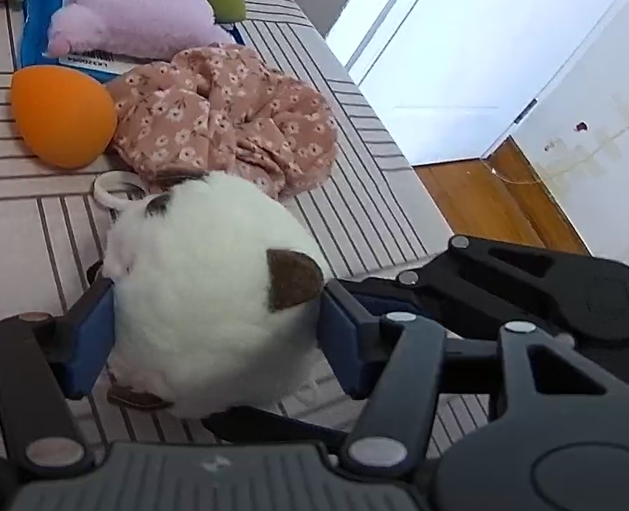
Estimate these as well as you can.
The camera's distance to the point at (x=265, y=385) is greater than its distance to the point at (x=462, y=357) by 54 millimeters.
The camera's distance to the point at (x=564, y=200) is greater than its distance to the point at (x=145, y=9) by 1372 millimeters.
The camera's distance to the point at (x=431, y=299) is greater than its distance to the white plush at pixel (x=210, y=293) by 48 millimeters.
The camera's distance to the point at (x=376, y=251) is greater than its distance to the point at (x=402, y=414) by 213 millimeters.
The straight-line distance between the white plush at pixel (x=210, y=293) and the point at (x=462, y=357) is 71 millimeters.
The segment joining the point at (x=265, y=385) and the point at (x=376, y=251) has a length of 144 millimeters.
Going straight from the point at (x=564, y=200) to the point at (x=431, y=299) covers 1606 millimeters.
